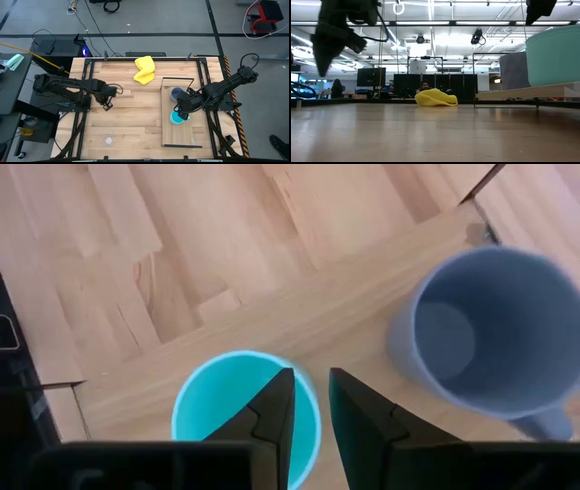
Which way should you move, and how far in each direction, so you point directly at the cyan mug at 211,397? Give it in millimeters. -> 63 mm to the left, 56 mm down
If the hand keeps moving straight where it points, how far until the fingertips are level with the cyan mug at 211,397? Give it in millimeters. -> ~73 mm
